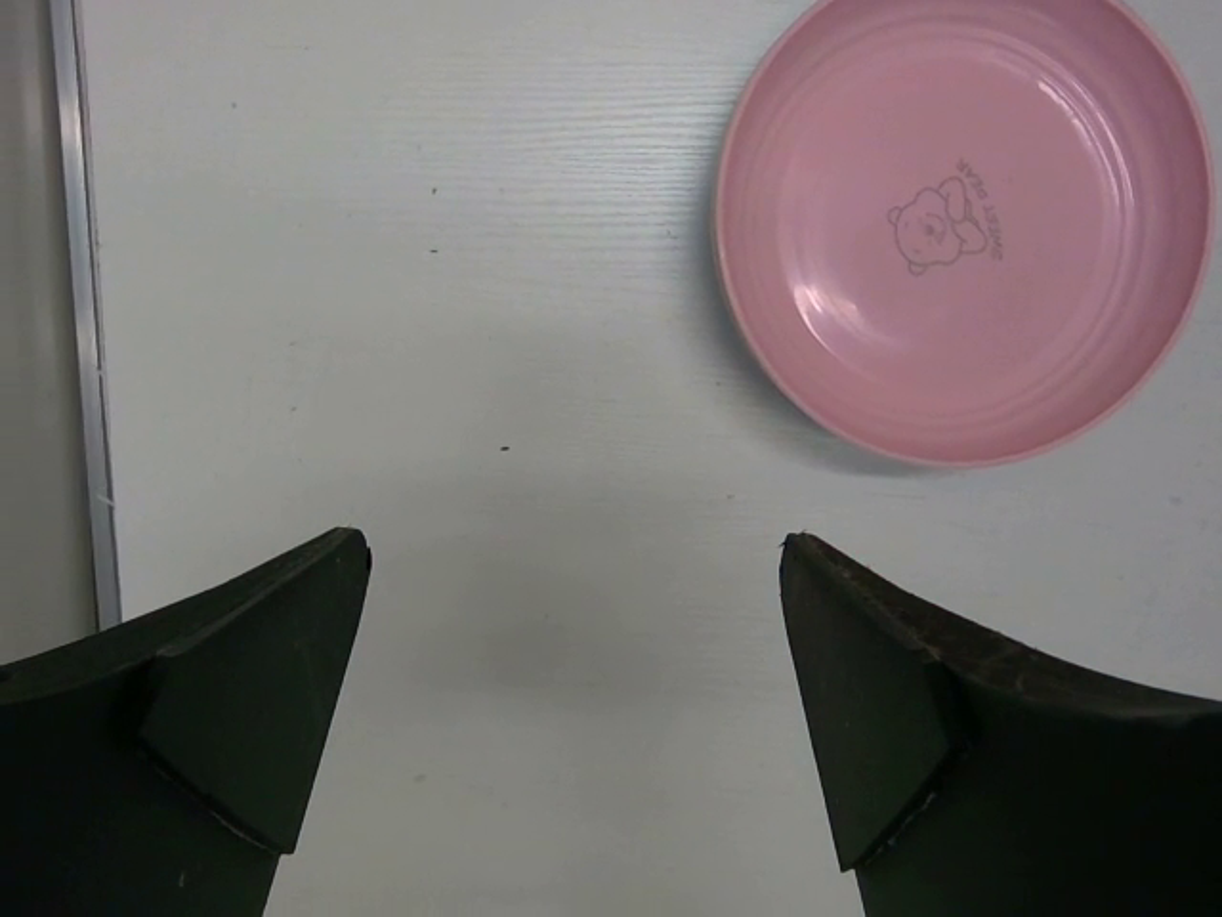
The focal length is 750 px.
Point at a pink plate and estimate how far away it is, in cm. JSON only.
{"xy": [965, 230], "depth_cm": 32.0}
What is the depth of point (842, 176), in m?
0.323
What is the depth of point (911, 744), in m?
0.087
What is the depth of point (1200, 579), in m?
0.359
